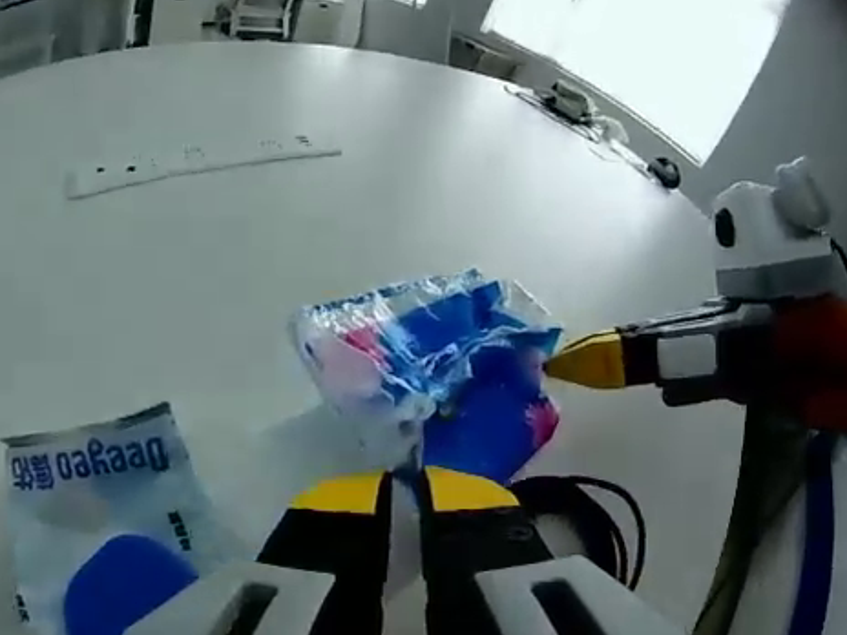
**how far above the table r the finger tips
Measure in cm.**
7 cm

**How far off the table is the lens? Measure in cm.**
19 cm

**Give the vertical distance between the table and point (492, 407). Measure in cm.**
6 cm

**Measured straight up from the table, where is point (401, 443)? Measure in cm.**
6 cm

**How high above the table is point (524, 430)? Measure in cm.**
5 cm

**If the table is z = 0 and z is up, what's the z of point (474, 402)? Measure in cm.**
6 cm

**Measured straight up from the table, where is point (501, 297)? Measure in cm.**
6 cm

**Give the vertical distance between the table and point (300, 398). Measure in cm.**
0 cm

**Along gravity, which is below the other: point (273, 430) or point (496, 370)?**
point (273, 430)

